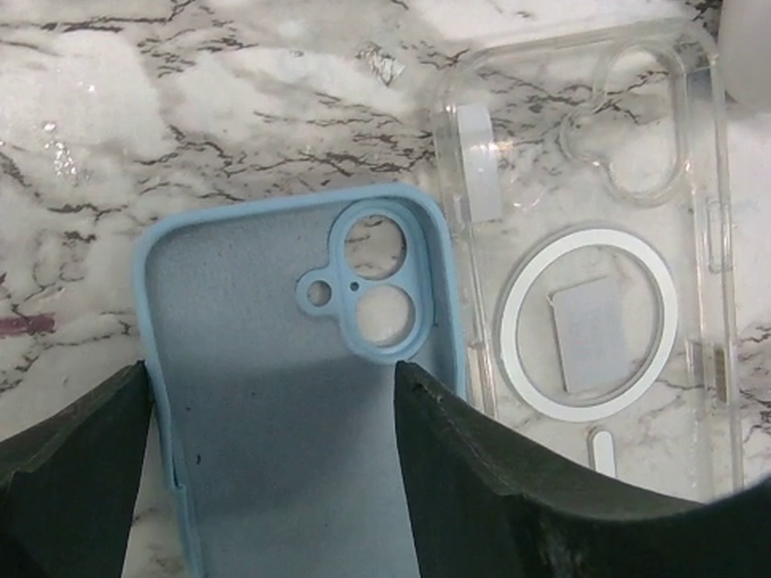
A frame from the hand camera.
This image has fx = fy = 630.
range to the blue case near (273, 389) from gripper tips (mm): 10
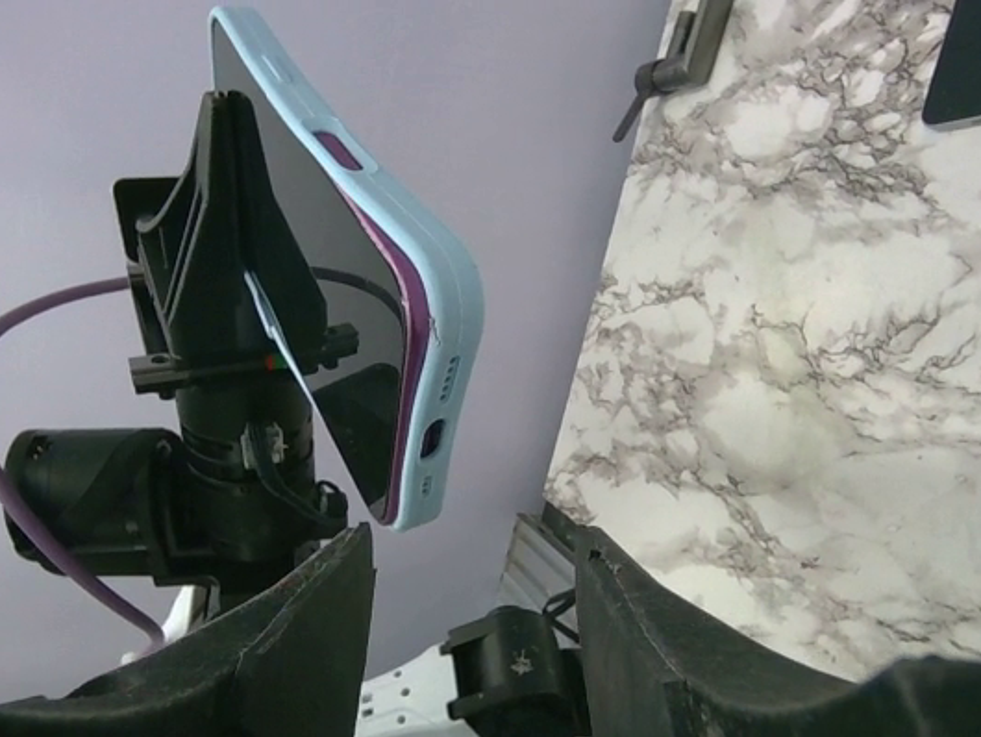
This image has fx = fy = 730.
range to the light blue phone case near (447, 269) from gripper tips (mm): 55
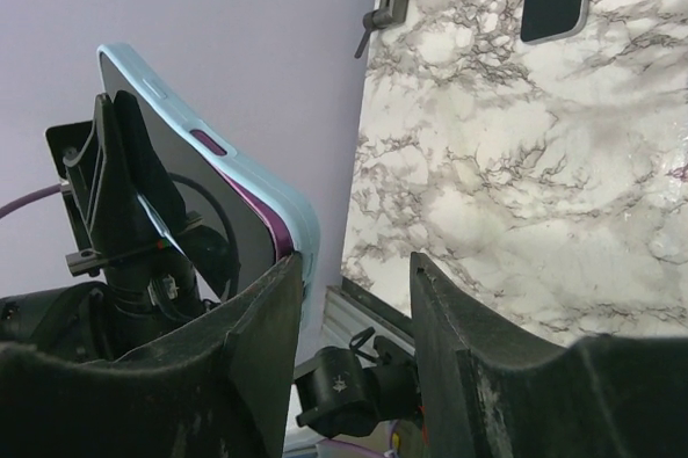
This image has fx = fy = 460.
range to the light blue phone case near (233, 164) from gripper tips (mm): 53
